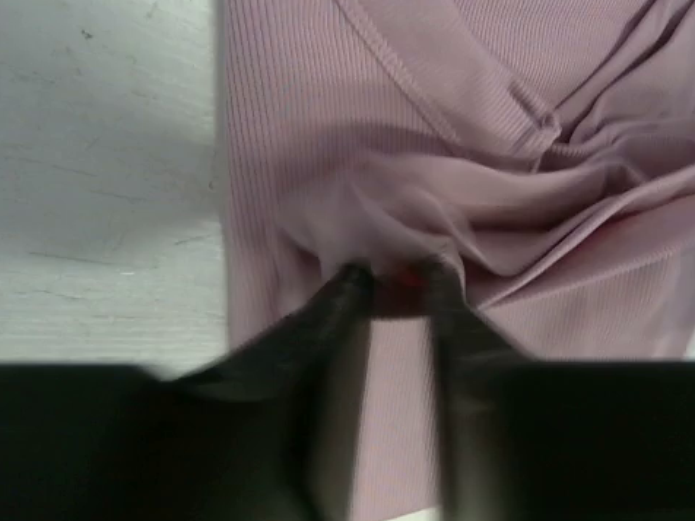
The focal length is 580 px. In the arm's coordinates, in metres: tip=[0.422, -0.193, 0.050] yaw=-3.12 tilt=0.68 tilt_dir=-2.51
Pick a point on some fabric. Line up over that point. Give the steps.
Fabric: at (482, 47)
Going straight down, the gripper lands at: (397, 274)
Offset right in the image ≈ 0.050 m
Offset up in the image ≈ 0.045 m
Image right, in the arm's axes = (cos(yaw), sin(yaw)) = (cos(-3.12), sin(-3.12)) = (-1.000, -0.022)
Image up, in the arm's axes = (-sin(yaw), cos(yaw)) = (0.022, -1.000)
Move = offset right × image right + offset up × image up = 0.050 × (-1.000, -0.022) + 0.045 × (0.022, -1.000) = (-0.049, -0.046) m
Target = tip + move = (0.422, -0.193) + (-0.049, -0.046) = (0.373, -0.239) m
Distance to move = √((-0.049)² + (-0.046)²) = 0.067 m
Lined up before the move (within 0.02 m)? 0.067 ≥ 0.02, so no
